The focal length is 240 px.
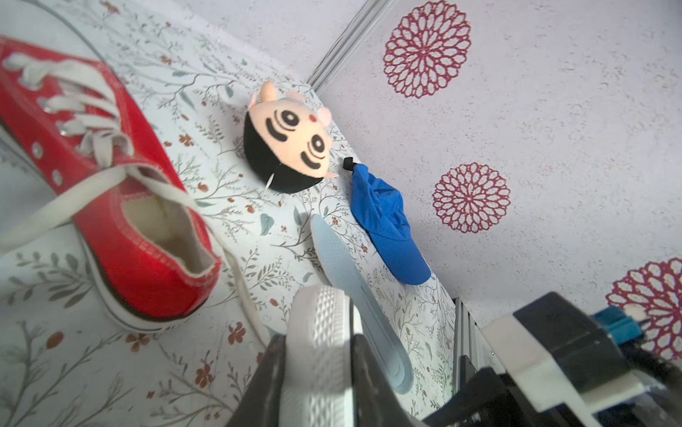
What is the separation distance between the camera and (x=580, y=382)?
0.117m

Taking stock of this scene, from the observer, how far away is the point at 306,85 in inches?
27.19

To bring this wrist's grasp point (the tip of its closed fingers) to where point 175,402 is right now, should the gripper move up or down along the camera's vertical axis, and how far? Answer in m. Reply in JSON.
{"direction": "down", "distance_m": 0.057}

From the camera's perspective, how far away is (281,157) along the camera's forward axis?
28.4 centimetres

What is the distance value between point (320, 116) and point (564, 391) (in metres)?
0.388

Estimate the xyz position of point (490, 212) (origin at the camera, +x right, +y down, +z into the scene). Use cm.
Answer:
(43.0, 0.2, 61.7)

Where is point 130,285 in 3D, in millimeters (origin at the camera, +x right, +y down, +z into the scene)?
(-108, 39, 133)

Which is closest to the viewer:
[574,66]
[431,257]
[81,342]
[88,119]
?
[81,342]

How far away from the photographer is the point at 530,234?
1.921 feet

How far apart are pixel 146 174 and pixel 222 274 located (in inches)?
3.60

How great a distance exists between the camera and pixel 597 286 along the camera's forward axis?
1.788ft

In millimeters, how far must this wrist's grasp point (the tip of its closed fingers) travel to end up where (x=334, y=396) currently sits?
32

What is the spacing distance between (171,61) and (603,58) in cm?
78.6

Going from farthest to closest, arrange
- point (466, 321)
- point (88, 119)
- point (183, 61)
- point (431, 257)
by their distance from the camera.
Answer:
point (431, 257)
point (466, 321)
point (183, 61)
point (88, 119)

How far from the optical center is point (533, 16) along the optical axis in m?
0.515

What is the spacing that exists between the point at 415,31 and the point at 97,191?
0.750 m

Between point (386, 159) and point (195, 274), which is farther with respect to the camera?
point (386, 159)

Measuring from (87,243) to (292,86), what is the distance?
1.880 feet

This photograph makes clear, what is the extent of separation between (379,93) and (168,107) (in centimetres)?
58.2

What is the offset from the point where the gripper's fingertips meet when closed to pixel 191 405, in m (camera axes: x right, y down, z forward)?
(-0.082, 0.062, 0.053)

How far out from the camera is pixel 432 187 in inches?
26.48

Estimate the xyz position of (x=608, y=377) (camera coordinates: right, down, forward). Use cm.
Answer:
(13.4, 7.3, 11.2)

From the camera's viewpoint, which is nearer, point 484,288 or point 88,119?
point 88,119

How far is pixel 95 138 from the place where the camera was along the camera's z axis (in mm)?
146

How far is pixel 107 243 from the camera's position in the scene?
0.128 m

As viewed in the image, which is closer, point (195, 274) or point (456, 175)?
point (195, 274)

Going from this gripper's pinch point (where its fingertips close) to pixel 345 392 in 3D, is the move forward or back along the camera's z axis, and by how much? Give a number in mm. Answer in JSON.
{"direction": "back", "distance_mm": 30}
